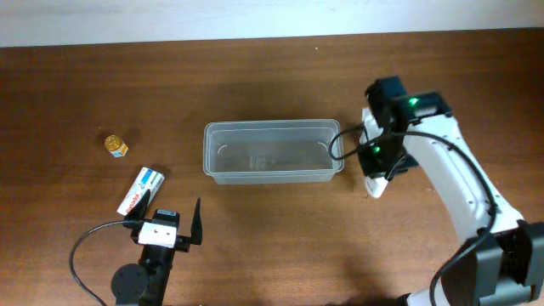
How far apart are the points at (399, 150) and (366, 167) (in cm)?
9.2
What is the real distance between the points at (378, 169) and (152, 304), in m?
0.46
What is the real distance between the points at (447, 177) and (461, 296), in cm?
14.3
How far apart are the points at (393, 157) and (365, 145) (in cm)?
7.9
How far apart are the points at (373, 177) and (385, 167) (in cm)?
3.1
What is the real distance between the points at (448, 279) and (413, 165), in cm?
27.1
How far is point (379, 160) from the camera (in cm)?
70.3
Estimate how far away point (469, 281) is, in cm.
43.9
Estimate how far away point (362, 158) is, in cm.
72.6
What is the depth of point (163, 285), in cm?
67.4
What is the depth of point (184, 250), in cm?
72.9
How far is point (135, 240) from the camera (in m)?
0.71
